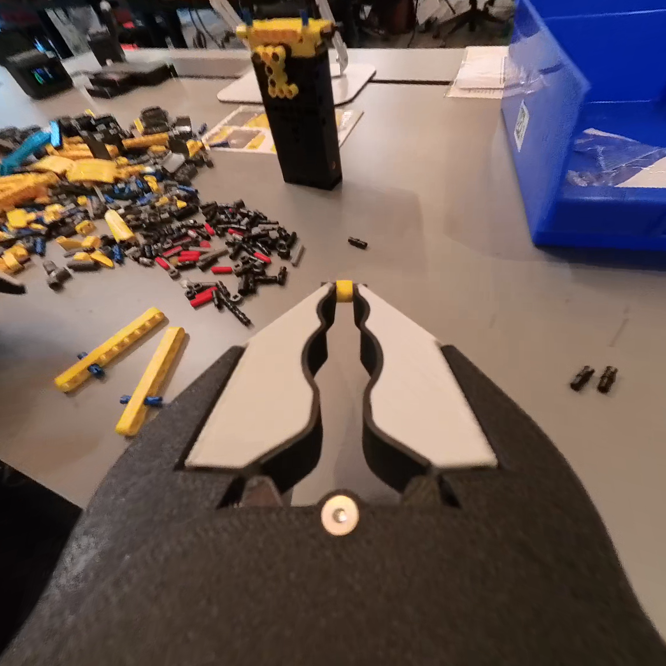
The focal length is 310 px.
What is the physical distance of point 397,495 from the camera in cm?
14.7

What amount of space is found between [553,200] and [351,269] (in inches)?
5.34

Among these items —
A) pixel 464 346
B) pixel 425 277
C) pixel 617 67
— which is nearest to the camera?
pixel 464 346

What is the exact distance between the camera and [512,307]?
198 mm

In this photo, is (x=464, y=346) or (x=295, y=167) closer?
(x=464, y=346)

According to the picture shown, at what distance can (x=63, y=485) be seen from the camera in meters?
0.173

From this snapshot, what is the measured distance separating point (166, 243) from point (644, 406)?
1.134 feet

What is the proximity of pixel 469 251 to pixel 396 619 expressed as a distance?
0.235m

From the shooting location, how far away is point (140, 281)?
0.845 ft

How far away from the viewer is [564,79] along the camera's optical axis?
0.168 m

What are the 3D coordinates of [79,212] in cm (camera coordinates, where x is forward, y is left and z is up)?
(32.3, 25.2, 12.1)

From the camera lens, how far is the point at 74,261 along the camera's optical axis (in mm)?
272

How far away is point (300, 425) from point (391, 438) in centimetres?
2.1

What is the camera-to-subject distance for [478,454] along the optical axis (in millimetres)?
66

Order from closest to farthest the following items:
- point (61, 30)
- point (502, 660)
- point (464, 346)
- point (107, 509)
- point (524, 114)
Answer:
point (502, 660)
point (107, 509)
point (464, 346)
point (524, 114)
point (61, 30)

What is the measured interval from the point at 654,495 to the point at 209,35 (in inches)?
175.77

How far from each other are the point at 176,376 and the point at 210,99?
1.670 feet

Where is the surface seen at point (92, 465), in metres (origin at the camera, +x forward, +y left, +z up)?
(0.177, 0.126, -0.069)

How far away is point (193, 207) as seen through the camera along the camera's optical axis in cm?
30.1

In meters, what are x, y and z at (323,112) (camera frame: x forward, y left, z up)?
(0.247, 0.007, 0.180)

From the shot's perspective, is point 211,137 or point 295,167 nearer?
point 295,167

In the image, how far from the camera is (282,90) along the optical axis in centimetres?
23.7

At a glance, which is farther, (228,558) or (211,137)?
(211,137)
